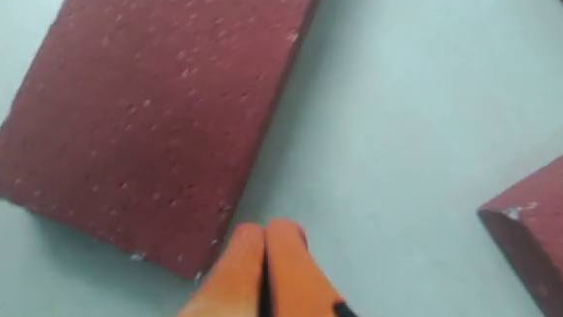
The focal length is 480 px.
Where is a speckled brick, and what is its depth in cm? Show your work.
Position in the image: (128, 139)
Edge pixels: (58, 13), (277, 100)
Size in the image = √((277 − 58)² + (100 − 13)²) = 236 px
Real size ≈ 11.7 cm
Depth = focal length × real size / size in the image = 480 × 11.7 / 236 = 23.8 cm
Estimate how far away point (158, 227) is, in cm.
22.6
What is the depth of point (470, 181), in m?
0.278
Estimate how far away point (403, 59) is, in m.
0.289
